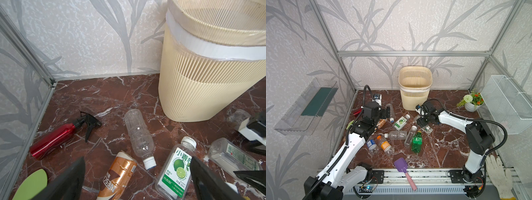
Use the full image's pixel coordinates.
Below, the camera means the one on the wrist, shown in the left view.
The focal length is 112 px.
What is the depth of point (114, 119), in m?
0.410
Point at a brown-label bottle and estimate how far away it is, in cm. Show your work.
Pixel: (118, 178)
Edge pixels: (106, 173), (126, 185)
Size in the image = sqrt((126 - 106)^2 + (185 - 173)^2) = 23 px
Actual size ≈ 5.5 cm
Depth = focal length * actual size / size in the image = 112 * 5.5 / 23 = 26.8 cm
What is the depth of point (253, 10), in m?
0.290
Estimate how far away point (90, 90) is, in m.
0.486
